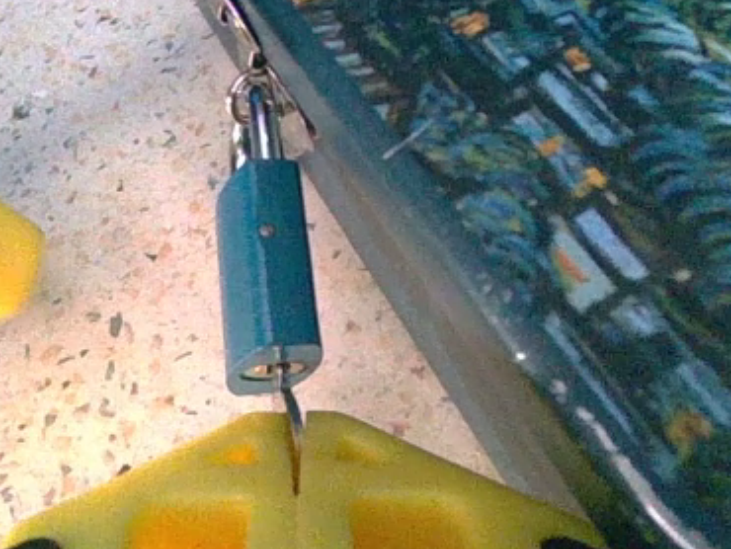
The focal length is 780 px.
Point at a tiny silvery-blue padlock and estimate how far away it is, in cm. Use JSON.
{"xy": [263, 234], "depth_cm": 8.9}
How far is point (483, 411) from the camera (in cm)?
10.0
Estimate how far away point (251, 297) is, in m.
0.085
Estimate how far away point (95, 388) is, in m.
0.151
